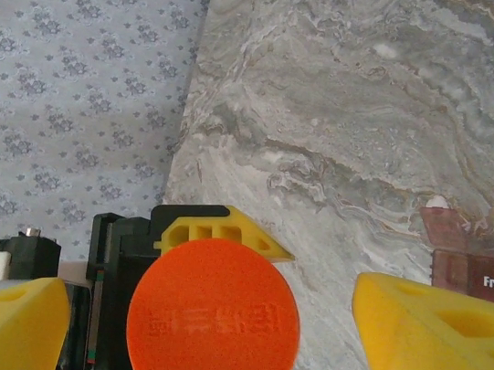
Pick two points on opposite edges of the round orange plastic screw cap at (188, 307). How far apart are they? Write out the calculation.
Physical size ~ 4.7 cm
Edge pixels: (130, 307), (296, 307)
Apparent size = 296 - 130 = 166 px
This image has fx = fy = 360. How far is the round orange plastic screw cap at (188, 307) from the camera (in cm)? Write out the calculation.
Depth = focal length * physical size / apparent size = 360 * 4.7 / 166 = 10.2 cm
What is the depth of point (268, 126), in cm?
53.3
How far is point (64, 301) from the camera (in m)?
0.093
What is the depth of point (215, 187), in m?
0.612
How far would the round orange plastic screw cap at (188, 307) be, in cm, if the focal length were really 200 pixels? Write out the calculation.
Depth = focal length * physical size / apparent size = 200 * 4.7 / 166 = 5.7 cm
